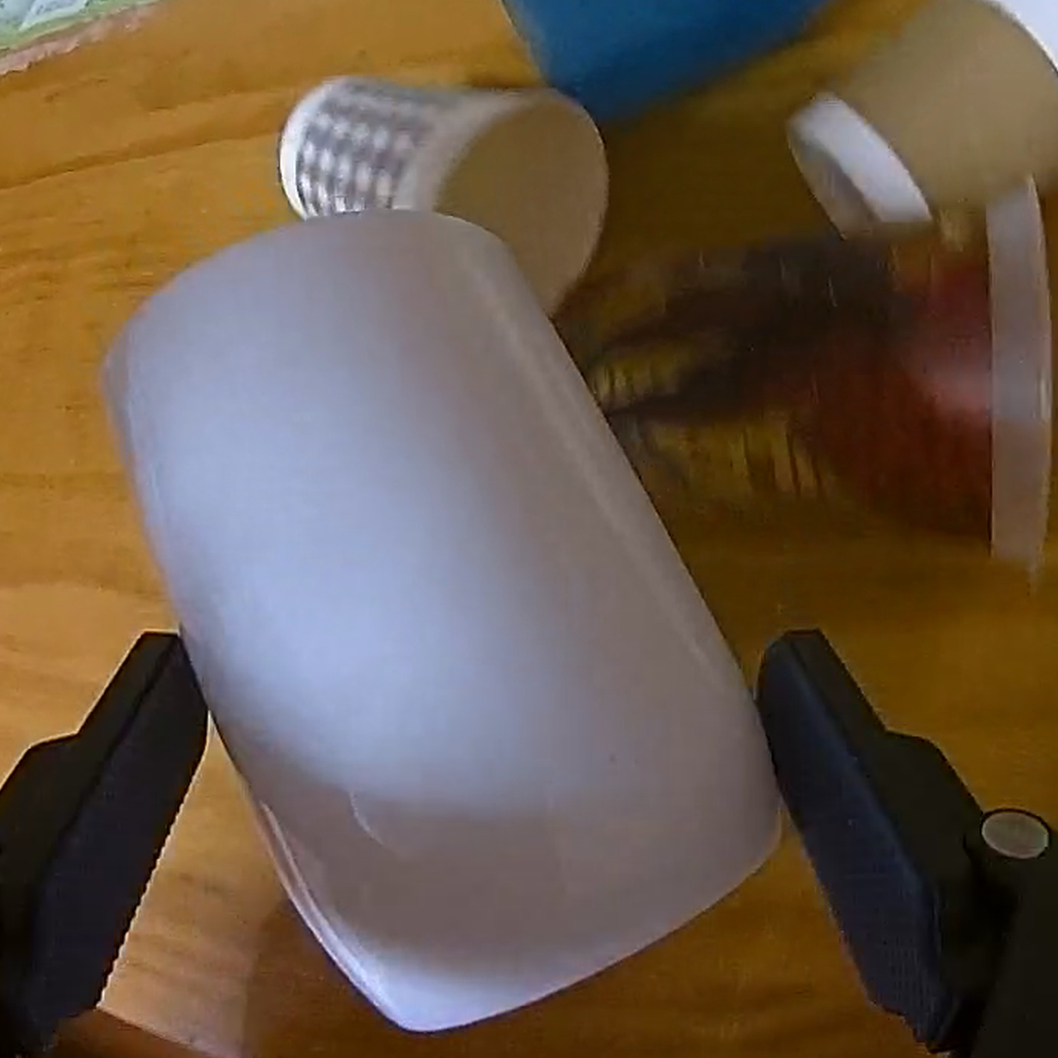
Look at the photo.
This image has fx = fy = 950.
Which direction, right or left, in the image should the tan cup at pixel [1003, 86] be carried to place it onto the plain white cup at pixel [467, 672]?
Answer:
left
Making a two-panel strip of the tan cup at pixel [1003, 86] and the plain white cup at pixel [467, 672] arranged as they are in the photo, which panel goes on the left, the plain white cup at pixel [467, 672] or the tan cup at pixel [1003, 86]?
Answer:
the plain white cup
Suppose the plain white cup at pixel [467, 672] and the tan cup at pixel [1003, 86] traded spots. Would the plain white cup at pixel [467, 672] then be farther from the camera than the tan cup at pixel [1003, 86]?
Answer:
yes
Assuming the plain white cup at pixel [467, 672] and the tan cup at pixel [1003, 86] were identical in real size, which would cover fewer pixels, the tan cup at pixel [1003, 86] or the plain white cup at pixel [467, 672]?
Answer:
the tan cup
